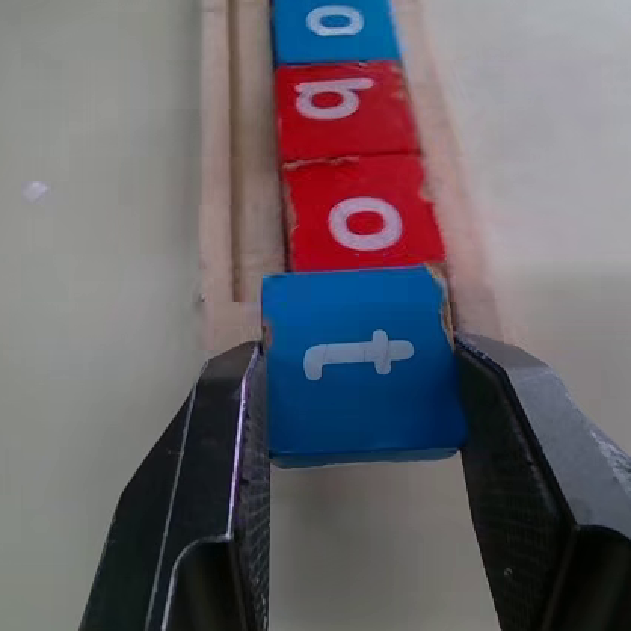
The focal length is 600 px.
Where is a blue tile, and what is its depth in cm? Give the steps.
Pixel: (326, 23)
Endpoints: (274, 25), (393, 20)
Size in pixels = √((393 − 274)² + (25 − 20)²) = 119 px
Actual size ≈ 3.0 cm
Distance = focal length × actual size ÷ size in pixels = 600 × 3.0 ÷ 119 = 15.1 cm
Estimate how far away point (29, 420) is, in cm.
11.3
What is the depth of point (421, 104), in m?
0.142
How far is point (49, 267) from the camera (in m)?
0.129
